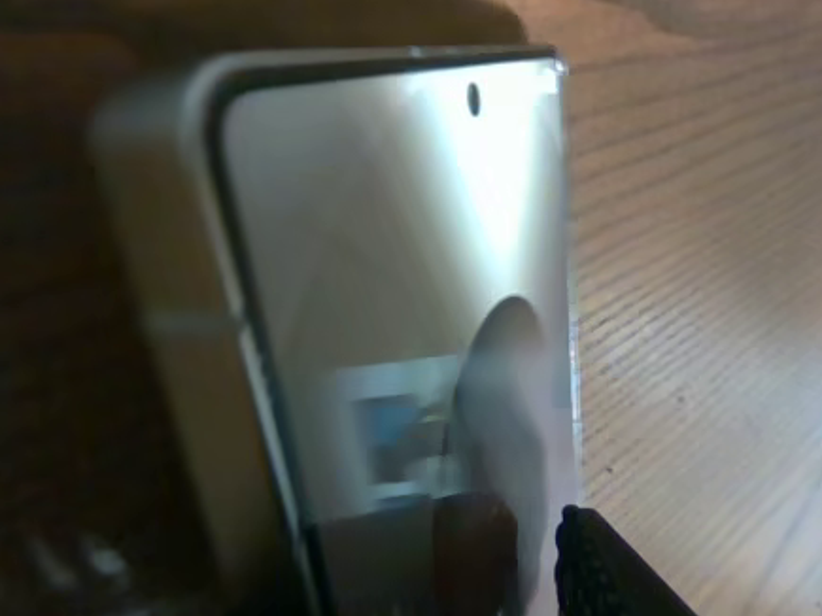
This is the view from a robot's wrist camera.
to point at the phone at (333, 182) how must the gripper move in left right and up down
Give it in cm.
1.3 cm left and 5.6 cm up to line up with the phone.
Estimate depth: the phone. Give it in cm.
Roughly 6.9 cm from the viewpoint.
